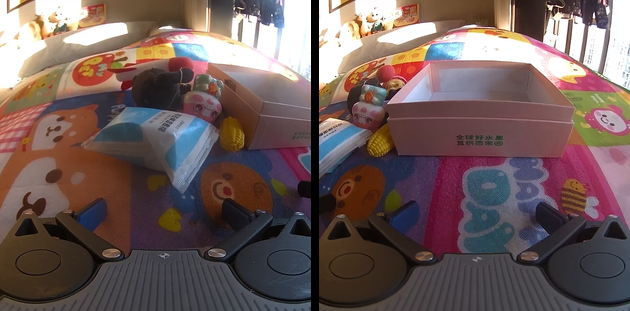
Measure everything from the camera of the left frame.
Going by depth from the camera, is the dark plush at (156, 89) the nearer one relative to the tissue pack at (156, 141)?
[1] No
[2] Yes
1
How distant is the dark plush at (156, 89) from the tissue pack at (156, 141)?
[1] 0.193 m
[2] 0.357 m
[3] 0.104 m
3
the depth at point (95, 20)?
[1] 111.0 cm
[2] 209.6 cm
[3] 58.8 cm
1
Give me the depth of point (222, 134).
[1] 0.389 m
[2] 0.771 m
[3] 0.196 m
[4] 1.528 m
3
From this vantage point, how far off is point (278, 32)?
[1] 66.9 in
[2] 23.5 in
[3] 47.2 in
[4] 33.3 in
1
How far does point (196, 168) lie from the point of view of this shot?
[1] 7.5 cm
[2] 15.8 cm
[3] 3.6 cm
2
